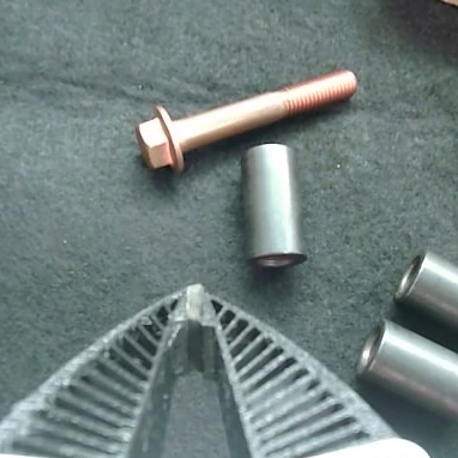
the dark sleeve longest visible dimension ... 0.036 meters.
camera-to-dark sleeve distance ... 0.155 meters.
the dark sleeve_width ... 0.016 meters.
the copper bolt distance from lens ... 0.162 meters.
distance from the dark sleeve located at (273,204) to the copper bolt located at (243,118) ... 0.028 meters.
